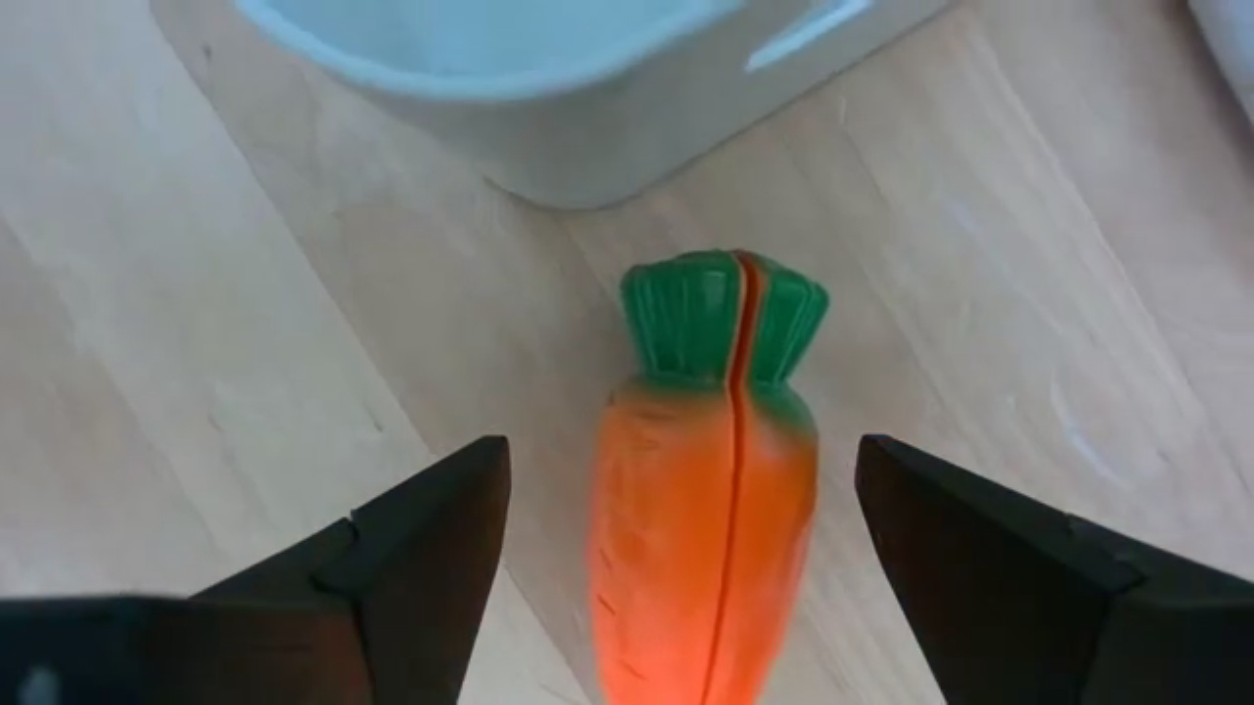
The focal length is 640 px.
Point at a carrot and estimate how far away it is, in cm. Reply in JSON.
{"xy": [706, 510], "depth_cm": 9.3}
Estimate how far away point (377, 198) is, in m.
0.128
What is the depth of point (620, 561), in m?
0.098
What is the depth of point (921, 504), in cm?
8.8
